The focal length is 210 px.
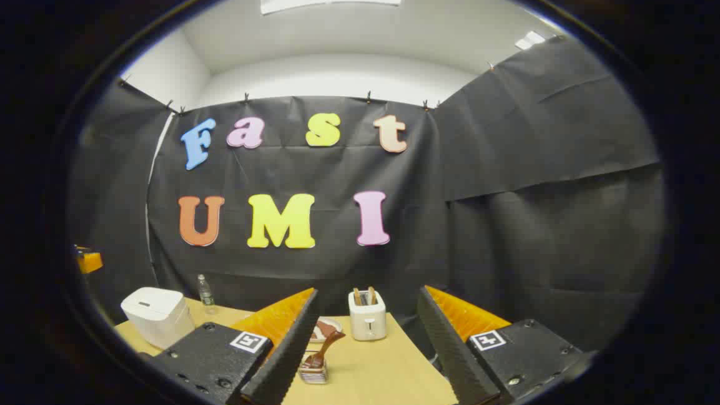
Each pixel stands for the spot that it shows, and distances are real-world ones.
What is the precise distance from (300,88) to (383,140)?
0.823 meters

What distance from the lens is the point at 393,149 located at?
1.111 metres

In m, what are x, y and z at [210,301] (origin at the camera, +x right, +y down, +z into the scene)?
(-0.675, 0.482, 0.610)

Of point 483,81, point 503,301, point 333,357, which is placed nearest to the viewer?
point 333,357

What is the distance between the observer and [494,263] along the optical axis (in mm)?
716

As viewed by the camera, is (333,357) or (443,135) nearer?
(333,357)

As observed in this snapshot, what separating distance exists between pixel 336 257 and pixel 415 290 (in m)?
0.489

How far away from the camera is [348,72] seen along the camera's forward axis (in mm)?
1530

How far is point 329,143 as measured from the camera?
3.494 feet

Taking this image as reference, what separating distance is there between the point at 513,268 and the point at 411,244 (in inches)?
21.69

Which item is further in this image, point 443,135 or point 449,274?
point 443,135

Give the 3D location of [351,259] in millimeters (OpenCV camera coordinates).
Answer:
(-41, 317, 951)

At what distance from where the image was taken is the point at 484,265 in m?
0.769

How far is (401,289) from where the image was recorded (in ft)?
3.245

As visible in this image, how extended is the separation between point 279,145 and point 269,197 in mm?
336

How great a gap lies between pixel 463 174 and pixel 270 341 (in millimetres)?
1109

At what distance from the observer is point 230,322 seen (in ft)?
1.890

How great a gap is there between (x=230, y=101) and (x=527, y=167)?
1714mm

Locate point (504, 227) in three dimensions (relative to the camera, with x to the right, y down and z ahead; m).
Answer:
(0.610, 0.111, 0.690)

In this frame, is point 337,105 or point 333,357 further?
point 337,105

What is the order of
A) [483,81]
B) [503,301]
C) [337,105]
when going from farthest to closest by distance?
[337,105] → [483,81] → [503,301]

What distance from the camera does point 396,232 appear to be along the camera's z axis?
103.5cm

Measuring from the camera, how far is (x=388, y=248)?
1007 mm
